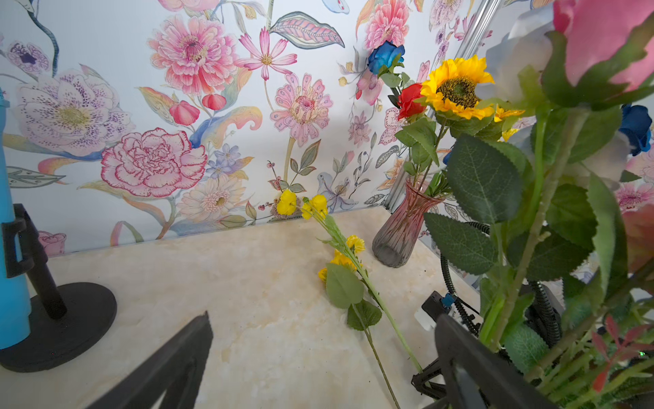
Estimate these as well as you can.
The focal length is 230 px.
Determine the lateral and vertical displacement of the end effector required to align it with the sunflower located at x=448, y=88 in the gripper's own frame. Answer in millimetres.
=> You'd move 160 millimetres right and 74 millimetres up.
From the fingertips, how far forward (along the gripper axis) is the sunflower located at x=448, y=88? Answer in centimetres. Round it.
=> 26 centimetres more.
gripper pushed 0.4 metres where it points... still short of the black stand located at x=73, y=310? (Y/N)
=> N
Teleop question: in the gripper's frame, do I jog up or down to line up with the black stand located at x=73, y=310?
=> It's down.
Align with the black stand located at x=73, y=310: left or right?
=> Left for the black stand located at x=73, y=310.
